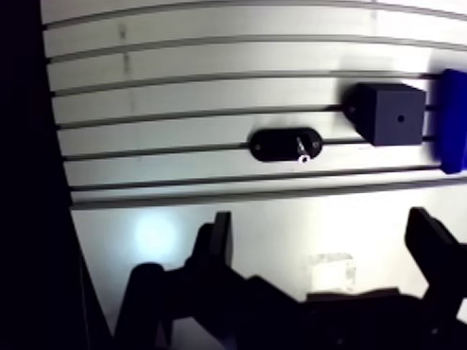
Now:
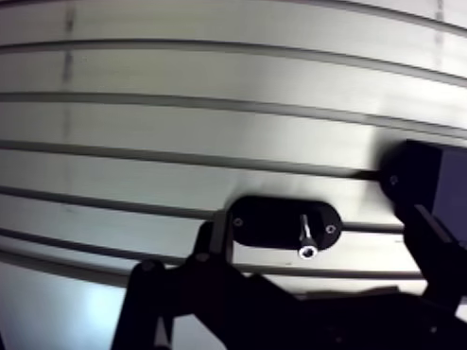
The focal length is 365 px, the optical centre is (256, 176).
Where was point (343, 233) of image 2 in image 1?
[324, 146]
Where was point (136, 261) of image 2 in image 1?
[191, 185]
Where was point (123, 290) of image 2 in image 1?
[185, 207]
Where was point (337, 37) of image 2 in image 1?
[306, 23]
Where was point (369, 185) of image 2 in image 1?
[336, 114]
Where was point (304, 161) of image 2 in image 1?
[293, 104]
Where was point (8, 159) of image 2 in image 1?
[85, 134]
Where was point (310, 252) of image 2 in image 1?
[305, 159]
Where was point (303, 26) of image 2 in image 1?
[283, 19]
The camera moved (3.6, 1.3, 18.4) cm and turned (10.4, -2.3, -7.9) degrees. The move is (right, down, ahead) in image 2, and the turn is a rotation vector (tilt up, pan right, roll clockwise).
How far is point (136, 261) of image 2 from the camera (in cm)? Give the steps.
Same point in image 1: (191, 185)
Lens distortion: too large to triangulate
Depth by eye ≈ 33.6 cm
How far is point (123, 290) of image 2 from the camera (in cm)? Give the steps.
Same point in image 1: (185, 207)
Lens distortion: too large to triangulate
Depth by eye ≈ 32.7 cm
